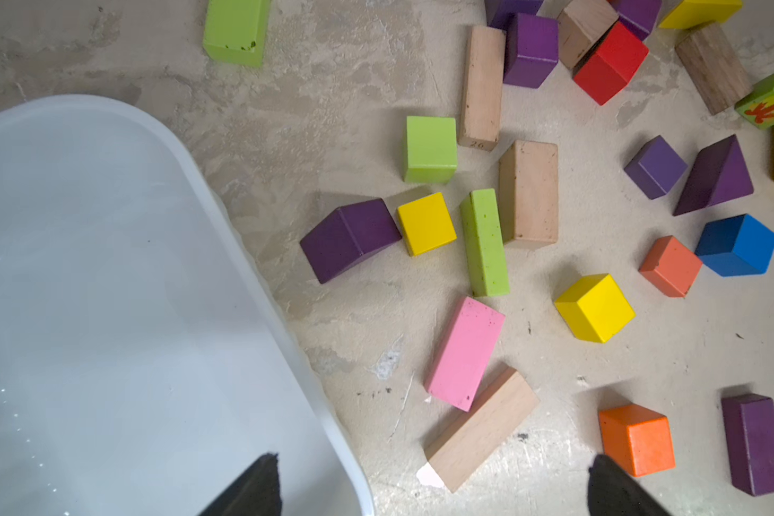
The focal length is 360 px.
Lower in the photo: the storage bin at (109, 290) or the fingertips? The fingertips
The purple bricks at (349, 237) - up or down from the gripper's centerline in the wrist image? up
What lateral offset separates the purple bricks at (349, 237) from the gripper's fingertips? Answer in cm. 4.7 left
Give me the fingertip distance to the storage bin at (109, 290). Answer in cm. 20.9
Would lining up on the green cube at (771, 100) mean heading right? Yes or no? Yes
